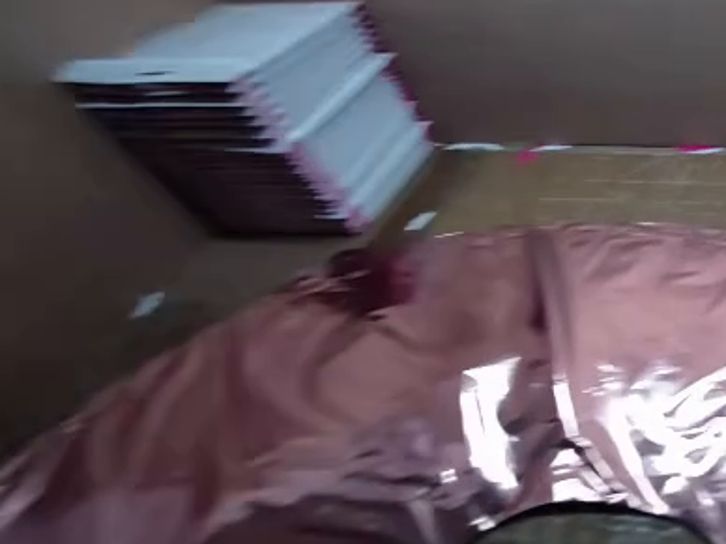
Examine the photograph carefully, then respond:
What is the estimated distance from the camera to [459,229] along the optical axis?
0.549 m

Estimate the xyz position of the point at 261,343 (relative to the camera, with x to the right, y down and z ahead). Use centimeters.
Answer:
(-6.9, 7.1, 51.5)

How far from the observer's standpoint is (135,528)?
42.0cm

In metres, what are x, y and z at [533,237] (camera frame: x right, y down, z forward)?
(0.134, -0.040, 0.499)

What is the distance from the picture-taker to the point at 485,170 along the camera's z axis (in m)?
0.630

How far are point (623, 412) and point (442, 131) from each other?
1.504ft

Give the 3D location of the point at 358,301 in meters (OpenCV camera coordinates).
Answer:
(-0.003, 0.031, 0.512)

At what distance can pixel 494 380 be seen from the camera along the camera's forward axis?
39.2cm

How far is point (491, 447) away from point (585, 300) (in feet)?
0.499

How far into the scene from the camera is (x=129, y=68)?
53.4 centimetres

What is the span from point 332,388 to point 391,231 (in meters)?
0.215

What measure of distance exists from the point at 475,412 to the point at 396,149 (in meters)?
0.374

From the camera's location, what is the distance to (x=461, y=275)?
49.3 centimetres

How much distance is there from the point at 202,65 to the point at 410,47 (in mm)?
208

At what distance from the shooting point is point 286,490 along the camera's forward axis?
1.303 feet

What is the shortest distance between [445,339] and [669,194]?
26.5 cm

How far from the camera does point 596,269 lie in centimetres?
43.9

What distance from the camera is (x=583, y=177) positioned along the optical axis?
558mm
